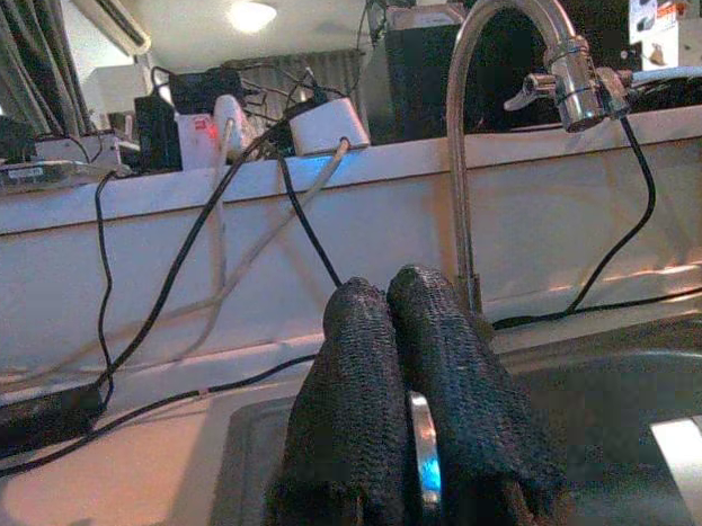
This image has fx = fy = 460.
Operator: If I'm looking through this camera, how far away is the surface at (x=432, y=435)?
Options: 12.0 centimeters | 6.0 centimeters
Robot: 6.0 centimeters
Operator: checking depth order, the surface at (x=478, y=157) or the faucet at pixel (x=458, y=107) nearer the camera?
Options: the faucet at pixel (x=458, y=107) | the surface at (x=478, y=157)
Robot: the faucet at pixel (x=458, y=107)
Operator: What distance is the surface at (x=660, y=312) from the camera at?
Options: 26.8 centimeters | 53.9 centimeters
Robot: 53.9 centimeters
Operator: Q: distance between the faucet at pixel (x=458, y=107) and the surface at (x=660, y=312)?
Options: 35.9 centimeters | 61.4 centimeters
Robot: 35.9 centimeters
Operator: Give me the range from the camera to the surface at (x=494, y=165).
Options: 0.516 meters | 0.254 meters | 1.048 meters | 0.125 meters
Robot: 0.516 meters
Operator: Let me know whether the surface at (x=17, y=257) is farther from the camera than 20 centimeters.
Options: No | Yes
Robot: Yes
